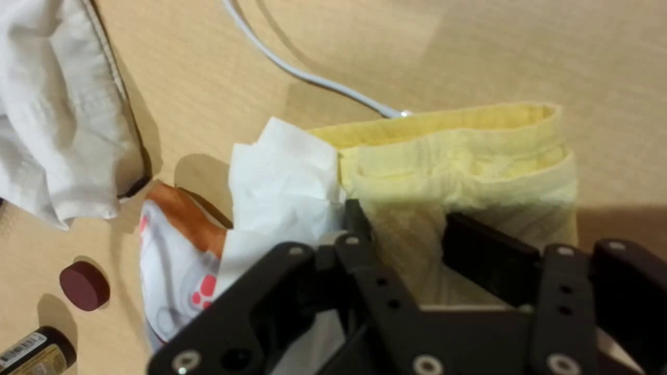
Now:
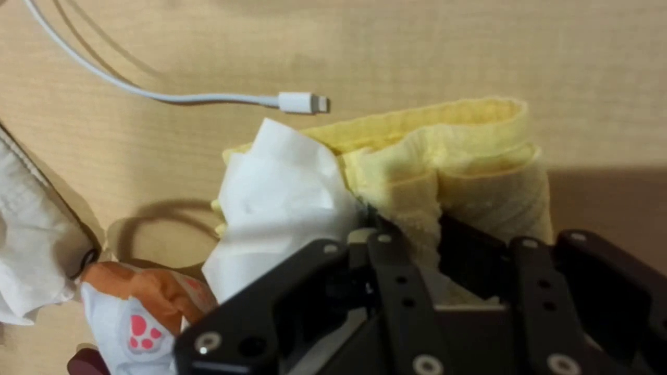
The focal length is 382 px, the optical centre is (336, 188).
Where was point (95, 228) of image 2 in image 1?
[154, 156]
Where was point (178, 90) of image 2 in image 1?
[310, 65]
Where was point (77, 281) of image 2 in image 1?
[121, 202]
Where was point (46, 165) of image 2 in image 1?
[132, 80]
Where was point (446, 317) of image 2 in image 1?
on the gripper
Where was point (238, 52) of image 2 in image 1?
[389, 55]
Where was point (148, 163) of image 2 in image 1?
[243, 118]
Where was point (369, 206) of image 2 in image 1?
moved
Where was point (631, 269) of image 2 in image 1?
on the gripper
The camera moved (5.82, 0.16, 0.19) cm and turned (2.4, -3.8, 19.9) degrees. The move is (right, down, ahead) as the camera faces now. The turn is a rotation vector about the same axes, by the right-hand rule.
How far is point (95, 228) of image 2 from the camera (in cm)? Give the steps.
In image 1: (154, 156)
Lens distortion: small
Without the rotation = (154, 156) rotated by (-2.4, 3.8, -19.9) degrees = (186, 230)
Parallax in x = 186 - 95 = 91 px
Pixels from centre = 186 - 336 = -150 px
Depth = (focal length * move right - pixels from centre * move ahead) / parallax = (382 * 5.82 - (-150) * 0.19) / 91 = (2223.24 - (-28.5)) / 91 = 2251.74 / 91 = 24.7 cm
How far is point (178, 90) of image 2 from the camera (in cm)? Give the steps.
In image 1: (310, 65)
Lens distortion: small
Without the rotation = (310, 65) rotated by (-2.4, 3.8, -19.9) degrees = (298, 94)
Parallax in x = 298 - 178 = 120 px
Pixels from centre = 298 - 336 = -38 px
Depth = (focal length * move right - pixels from centre * move ahead) / parallax = (382 * 5.82 - (-38) * 0.19) / 120 = (2223.24 - (-7.22)) / 120 = 2230.46 / 120 = 18.6 cm
